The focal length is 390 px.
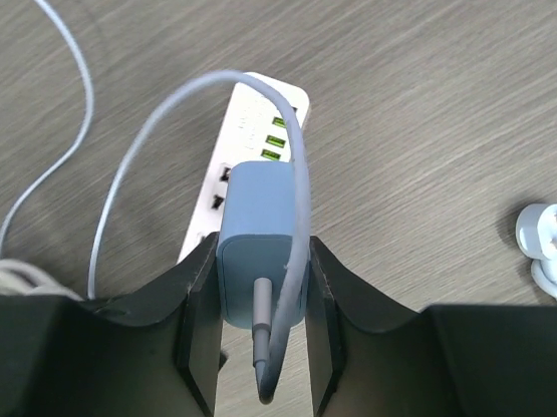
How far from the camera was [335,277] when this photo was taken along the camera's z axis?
100mm

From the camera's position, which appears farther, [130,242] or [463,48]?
[130,242]

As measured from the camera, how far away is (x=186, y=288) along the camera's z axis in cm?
9.1

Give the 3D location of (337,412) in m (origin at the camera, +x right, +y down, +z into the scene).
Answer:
(0.012, 0.043, 0.083)

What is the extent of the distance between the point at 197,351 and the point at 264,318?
0.03 metres

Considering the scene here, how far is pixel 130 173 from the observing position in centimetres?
29.7

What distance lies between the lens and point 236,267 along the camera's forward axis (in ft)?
0.42

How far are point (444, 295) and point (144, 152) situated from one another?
0.24 metres

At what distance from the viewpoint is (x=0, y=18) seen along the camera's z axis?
29.2cm

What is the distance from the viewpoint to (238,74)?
247mm

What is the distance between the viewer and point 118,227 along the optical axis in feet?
0.99

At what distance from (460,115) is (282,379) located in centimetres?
23.2

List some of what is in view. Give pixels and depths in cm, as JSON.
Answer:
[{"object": "pale blue charger plug", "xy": [256, 219], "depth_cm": 12.8}, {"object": "strip", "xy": [252, 123], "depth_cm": 25.1}]

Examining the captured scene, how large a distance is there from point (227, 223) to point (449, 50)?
8.53 inches

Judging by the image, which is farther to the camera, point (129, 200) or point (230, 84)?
point (129, 200)

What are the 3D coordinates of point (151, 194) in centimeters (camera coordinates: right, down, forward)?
(-9.7, -1.0, 29.7)

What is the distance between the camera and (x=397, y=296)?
0.29 meters

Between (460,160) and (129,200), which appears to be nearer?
(460,160)
